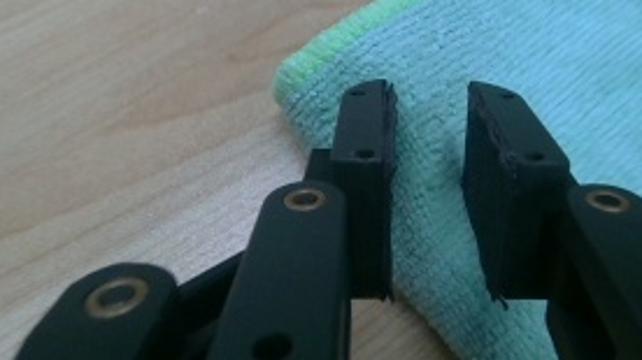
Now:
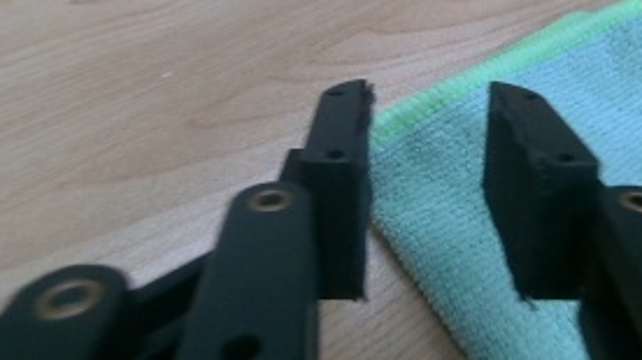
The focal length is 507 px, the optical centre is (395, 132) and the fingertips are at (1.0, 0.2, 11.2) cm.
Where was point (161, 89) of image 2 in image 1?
[197, 25]
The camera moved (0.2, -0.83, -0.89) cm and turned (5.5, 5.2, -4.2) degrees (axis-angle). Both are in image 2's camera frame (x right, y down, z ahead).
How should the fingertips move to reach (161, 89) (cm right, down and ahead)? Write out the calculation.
In image 1: (197, 25)
Lens distortion: small
Without the rotation = (197, 25) rotated by (-5.5, -5.2, 4.2) degrees = (153, 56)
Disparity in y = 56 - 89 = -33 px
Pixels from centre = 56 - 132 = -76 px
Depth = (focal length * move down - pixels from centre * move ahead) / disparity = (507 * (-0.83) - (-76) * (-0.89)) / (-33) = (-420.81 - 67.64) / (-33) = -488.45 / (-33) = 14.8 cm
Right of the camera = (x - centre x) * depth / focal length = (161 - 395) * 14.8 / 507 = -6.8 cm
Down from the camera = (y - centre y) * depth / focal length = (89 - 132) * 14.8 / 507 = -1.3 cm
Offset = (right, down, depth) - fingertips = (-6.8, -1.3, 14.8) - (1.0, 0.2, 11.2) = (-7.8, -1.5, 3.6) cm
Between the fingers? no
